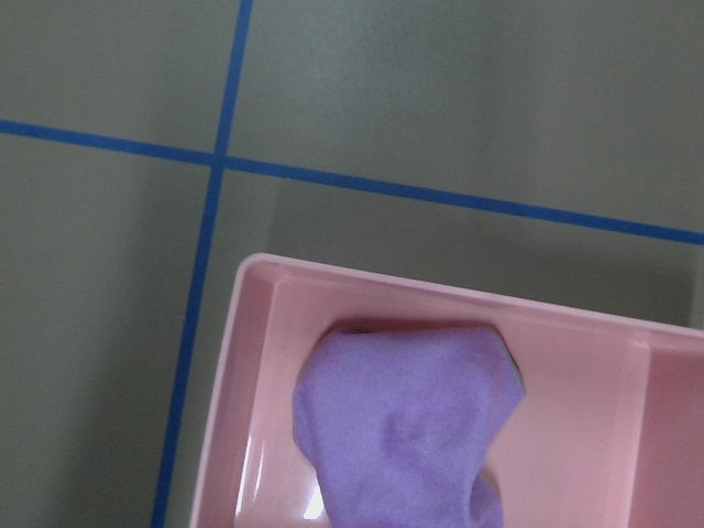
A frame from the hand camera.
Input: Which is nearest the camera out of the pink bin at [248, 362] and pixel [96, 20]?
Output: the pink bin at [248, 362]
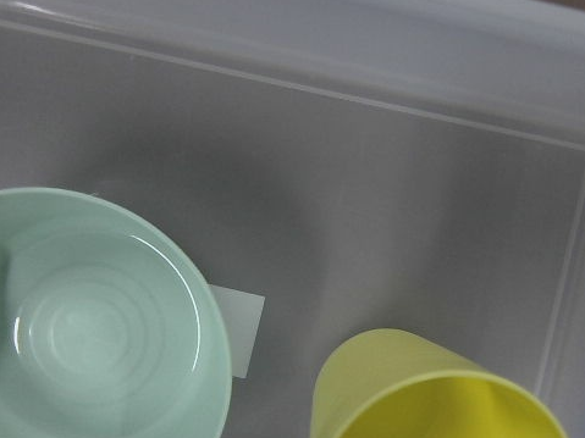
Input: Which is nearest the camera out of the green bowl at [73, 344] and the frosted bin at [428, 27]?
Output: the frosted bin
